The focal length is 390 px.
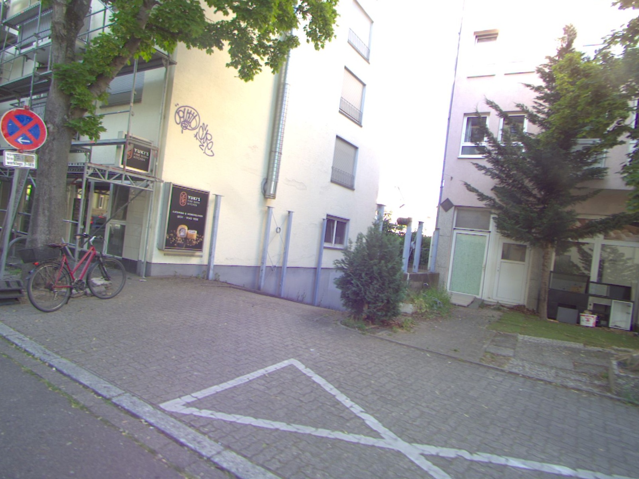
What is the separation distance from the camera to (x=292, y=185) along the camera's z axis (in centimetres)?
1394

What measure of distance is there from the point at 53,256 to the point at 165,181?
4.28 m

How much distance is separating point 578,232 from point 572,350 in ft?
15.0

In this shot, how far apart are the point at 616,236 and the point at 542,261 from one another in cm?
207

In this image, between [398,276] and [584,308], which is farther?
[584,308]

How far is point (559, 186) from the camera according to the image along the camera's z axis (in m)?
9.66

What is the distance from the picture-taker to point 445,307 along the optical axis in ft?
34.6

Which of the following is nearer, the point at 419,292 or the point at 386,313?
the point at 386,313

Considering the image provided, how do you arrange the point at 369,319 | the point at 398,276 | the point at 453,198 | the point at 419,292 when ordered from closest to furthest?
1. the point at 398,276
2. the point at 369,319
3. the point at 419,292
4. the point at 453,198

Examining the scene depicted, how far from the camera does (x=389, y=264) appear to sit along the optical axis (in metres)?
7.07

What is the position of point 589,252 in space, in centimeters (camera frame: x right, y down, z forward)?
(897, 42, 1306)

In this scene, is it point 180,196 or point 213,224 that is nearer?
point 180,196

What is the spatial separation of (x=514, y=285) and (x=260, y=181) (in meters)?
8.81

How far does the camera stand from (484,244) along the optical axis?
13286 millimetres

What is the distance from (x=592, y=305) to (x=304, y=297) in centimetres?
923

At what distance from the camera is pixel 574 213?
10943 millimetres

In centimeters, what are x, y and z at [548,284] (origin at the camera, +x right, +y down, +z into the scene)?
(612, 116, 1052)

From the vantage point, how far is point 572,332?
9277 millimetres

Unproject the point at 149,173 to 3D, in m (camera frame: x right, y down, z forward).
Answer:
(-4.20, -1.56, 9.78)

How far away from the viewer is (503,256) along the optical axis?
1295 cm

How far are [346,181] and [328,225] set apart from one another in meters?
2.15

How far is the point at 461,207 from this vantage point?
44.7 ft

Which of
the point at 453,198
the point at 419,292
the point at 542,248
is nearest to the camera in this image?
the point at 419,292
